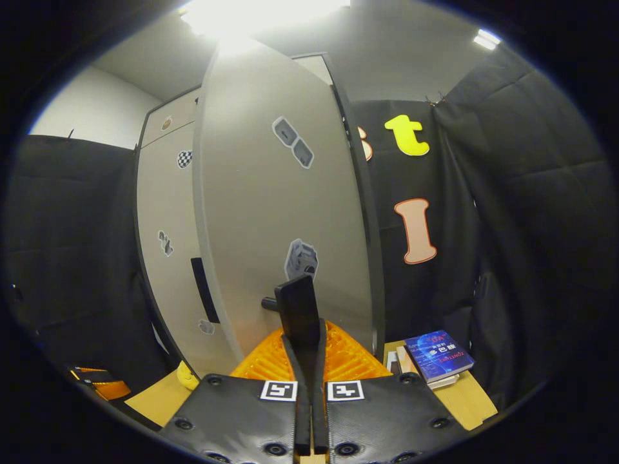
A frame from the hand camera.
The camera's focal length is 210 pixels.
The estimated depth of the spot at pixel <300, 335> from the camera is 118 mm.
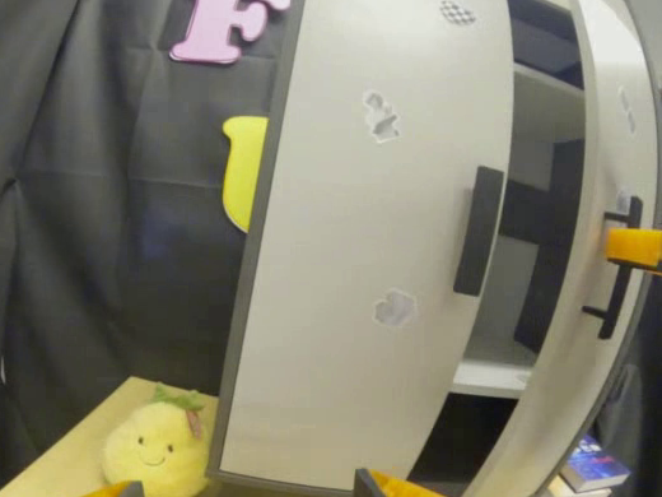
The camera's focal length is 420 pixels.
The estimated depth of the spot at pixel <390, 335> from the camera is 450 mm.
